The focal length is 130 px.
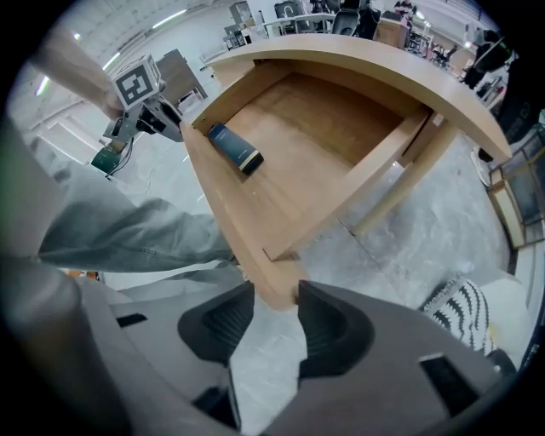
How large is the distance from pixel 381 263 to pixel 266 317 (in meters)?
0.467

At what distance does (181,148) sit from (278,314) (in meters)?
1.309

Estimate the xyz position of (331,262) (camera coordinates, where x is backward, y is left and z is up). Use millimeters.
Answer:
(-423, -199, -156)

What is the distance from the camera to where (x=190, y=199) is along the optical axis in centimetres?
66.5

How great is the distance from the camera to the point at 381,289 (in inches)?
13.91

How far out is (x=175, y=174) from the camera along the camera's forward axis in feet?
2.555

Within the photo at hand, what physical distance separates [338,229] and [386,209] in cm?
21.1

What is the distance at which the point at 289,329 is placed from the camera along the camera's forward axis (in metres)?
0.385

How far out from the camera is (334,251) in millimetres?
430

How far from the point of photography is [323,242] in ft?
1.465

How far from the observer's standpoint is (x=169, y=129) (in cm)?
17.9

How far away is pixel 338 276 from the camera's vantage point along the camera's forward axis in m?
0.406

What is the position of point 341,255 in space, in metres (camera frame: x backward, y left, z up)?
(-0.419, -0.236, -0.132)

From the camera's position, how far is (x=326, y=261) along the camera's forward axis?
0.428 m

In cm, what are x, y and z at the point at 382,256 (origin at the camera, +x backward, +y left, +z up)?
(-38.0, -39.1, -13.9)
